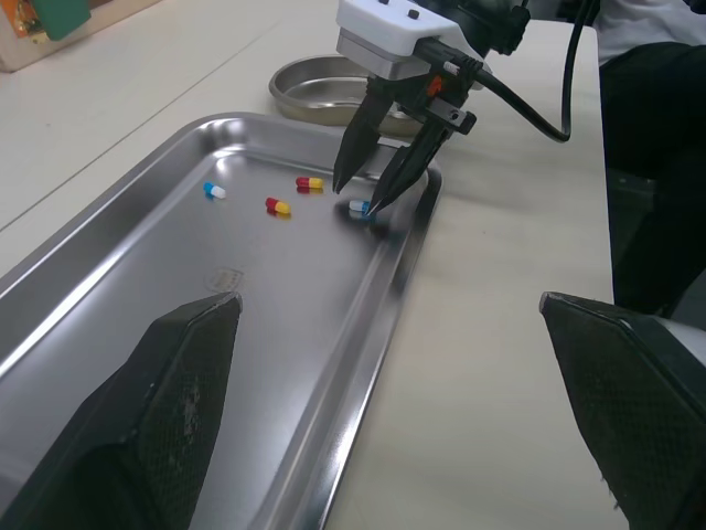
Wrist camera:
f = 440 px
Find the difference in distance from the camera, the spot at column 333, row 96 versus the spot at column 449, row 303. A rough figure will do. approx. 17 cm
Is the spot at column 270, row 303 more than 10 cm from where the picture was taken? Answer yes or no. yes
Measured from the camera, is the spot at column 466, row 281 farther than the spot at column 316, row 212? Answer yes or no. no
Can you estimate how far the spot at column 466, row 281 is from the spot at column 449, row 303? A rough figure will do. approx. 2 cm
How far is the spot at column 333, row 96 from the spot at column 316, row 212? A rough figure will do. approx. 17 cm
